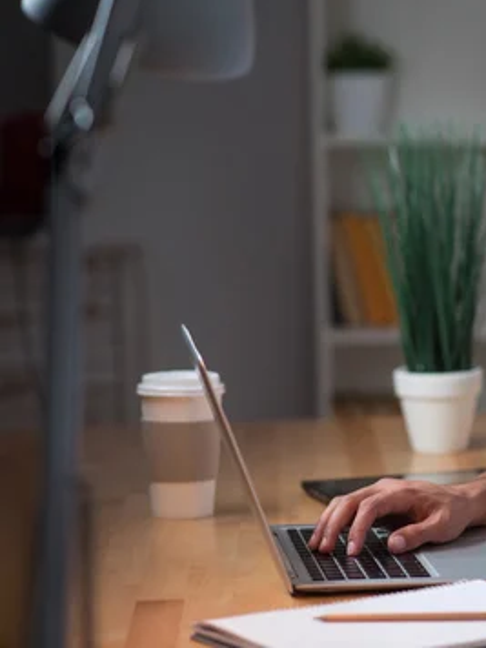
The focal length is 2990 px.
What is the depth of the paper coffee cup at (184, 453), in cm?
310.8
